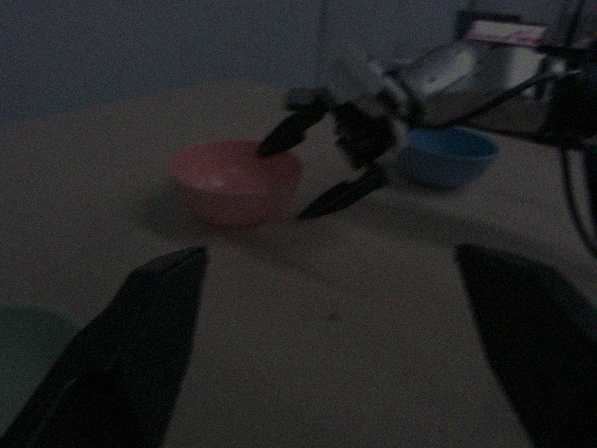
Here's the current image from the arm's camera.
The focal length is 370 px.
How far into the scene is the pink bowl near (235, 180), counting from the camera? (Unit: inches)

approx. 15.9 inches

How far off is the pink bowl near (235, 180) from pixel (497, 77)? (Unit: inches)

approx. 10.4 inches

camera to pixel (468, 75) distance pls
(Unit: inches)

approx. 12.0 inches

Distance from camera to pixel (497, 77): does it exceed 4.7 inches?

yes

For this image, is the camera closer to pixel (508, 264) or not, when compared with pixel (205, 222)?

yes

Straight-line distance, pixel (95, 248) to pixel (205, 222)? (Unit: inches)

approx. 3.9 inches

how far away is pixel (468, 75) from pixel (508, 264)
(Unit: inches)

approx. 11.0 inches

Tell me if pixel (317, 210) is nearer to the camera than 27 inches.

yes

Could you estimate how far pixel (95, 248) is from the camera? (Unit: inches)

approx. 12.8 inches

